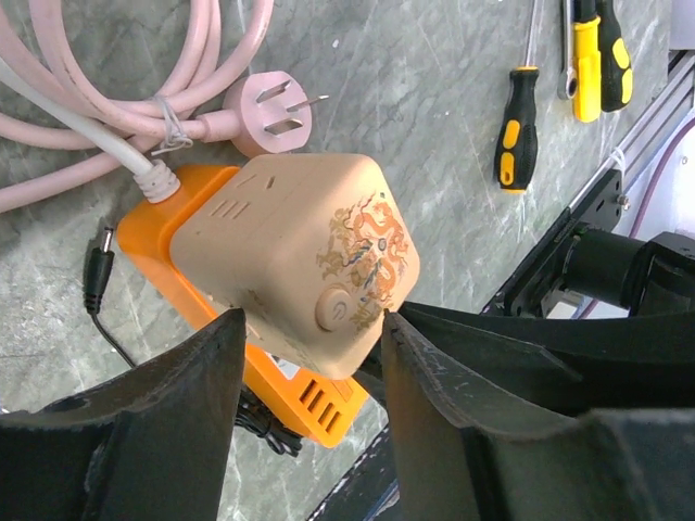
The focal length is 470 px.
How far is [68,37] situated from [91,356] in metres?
0.123

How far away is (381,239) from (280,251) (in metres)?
0.038

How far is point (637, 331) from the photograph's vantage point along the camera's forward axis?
15.5 cm

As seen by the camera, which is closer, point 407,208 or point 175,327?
point 175,327

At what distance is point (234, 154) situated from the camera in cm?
20.8

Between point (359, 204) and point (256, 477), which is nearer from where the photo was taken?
point (359, 204)

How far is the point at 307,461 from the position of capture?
307mm

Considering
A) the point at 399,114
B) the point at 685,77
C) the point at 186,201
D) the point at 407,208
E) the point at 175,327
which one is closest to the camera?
the point at 186,201

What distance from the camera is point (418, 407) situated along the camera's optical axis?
8.7cm

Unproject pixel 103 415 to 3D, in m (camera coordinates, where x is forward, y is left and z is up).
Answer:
(0.066, 0.035, -0.022)

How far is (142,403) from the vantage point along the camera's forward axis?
0.073 metres

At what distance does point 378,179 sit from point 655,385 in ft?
0.354

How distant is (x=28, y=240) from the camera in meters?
0.165

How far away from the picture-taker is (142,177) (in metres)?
0.168

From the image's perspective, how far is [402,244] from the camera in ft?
0.521

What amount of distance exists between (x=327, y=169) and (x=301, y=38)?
0.101 m

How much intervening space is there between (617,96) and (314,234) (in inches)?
14.17

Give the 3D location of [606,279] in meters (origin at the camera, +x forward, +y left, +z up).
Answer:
(0.411, -0.224, -0.016)

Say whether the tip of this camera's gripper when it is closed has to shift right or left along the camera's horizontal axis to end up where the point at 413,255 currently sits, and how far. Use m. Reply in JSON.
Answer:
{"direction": "right", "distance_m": 0.034}

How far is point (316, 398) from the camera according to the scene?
0.229 metres

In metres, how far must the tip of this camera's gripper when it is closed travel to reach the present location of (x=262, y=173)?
0.052

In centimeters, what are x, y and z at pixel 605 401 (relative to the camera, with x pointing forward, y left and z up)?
(16.4, -9.0, -4.9)

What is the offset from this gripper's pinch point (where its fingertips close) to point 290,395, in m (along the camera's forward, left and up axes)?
(0.067, 0.015, -0.044)

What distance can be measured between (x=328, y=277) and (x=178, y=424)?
0.066 meters

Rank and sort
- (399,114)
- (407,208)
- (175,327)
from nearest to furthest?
1. (175,327)
2. (399,114)
3. (407,208)

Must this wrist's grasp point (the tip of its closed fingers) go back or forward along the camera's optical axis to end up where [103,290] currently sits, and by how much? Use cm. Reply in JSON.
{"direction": "forward", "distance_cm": 3.7}
